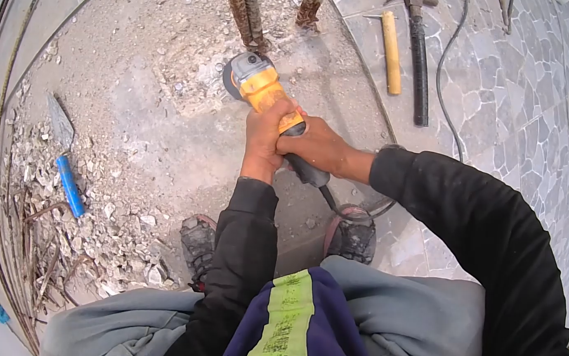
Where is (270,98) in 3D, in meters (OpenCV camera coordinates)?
(-0.022, -0.124, 0.385)

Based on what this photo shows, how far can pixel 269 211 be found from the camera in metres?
0.37

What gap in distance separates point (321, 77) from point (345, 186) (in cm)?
23.1

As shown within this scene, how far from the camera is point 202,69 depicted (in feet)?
1.52

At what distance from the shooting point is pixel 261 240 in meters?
0.35

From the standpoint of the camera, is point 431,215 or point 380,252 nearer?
point 431,215

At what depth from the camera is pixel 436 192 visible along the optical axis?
25.8 centimetres

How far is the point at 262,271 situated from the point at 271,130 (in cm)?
20.3

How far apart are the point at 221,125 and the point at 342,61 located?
27.3cm

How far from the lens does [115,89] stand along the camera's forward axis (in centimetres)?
45.3

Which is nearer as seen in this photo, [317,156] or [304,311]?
[304,311]

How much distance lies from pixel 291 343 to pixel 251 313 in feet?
0.26

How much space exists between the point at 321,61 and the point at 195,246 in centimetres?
46.1

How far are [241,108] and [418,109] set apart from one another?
356mm

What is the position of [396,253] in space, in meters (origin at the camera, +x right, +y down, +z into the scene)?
(0.268, 0.177, 0.548)

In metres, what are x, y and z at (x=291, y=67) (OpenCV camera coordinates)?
(0.013, -0.218, 0.470)

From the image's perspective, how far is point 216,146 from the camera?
504 mm

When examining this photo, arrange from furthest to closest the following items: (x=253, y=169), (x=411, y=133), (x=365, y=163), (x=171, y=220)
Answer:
1. (x=171, y=220)
2. (x=411, y=133)
3. (x=253, y=169)
4. (x=365, y=163)

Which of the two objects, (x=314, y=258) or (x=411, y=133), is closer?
(x=411, y=133)

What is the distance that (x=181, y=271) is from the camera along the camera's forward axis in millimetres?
574

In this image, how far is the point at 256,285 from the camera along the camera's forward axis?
32.1 cm

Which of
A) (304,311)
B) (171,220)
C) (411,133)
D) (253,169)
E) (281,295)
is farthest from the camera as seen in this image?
(171,220)

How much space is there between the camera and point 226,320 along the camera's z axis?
0.864 ft
